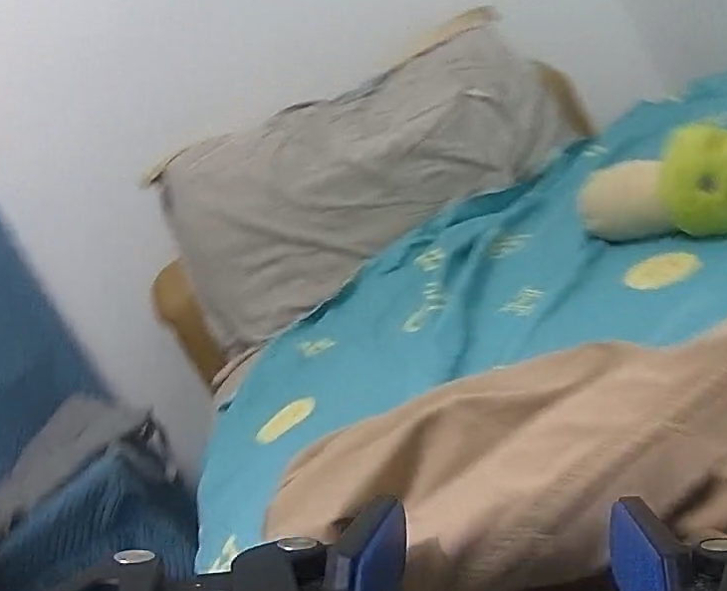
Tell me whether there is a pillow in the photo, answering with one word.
Yes
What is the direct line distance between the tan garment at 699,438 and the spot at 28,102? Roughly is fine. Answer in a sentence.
The real-world distance between the tan garment at 699,438 and the spot at 28,102 is approximately 149 cm.
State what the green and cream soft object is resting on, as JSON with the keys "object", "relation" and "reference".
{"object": "green and cream soft object", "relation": "on", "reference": "turquoise patterned sheet"}
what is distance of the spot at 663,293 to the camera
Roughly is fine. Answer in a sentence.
Along the camera's viewing axis, the spot at 663,293 is 56 cm out.
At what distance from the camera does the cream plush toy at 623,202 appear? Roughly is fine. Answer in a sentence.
The camera sees the cream plush toy at 623,202 at a depth of 69 cm.
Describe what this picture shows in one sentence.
A gripper's two blue-padded jaws are in front of a bed with a grey pillow, a turquoise patterned sheet, a tan piece of fabric and a green and cream plush toy.
